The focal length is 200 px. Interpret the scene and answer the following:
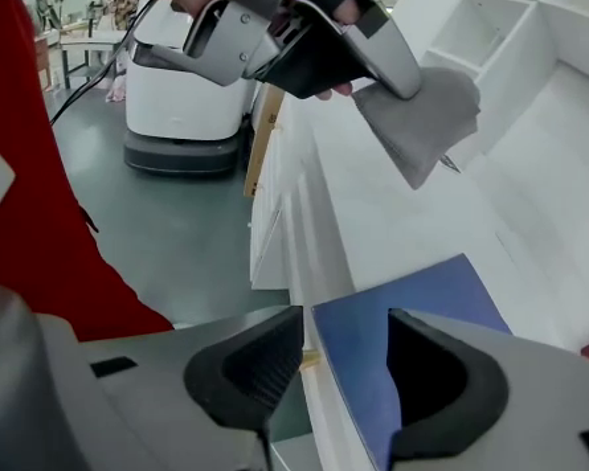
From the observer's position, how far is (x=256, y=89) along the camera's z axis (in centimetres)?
105.8

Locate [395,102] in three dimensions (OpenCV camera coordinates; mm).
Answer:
(72, -100, 117)

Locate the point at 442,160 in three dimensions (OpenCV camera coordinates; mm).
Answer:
(365, -183, 388)

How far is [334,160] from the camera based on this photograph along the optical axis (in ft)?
0.697

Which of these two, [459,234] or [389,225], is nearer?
[389,225]

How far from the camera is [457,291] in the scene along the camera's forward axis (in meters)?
0.149

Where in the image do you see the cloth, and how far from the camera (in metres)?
(425,125), 0.117 metres

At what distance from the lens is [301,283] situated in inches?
9.49

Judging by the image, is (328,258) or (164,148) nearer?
(328,258)

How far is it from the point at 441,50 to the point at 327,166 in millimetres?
690

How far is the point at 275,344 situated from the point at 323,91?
169mm

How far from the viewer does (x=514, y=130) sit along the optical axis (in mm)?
330

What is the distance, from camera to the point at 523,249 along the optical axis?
27.2cm

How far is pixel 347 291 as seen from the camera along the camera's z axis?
0.460 ft

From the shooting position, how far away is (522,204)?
12.65 inches

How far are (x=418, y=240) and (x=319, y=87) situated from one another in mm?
172

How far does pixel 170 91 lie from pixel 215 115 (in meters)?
0.236

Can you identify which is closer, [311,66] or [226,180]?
[311,66]

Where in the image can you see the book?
(420, 287)
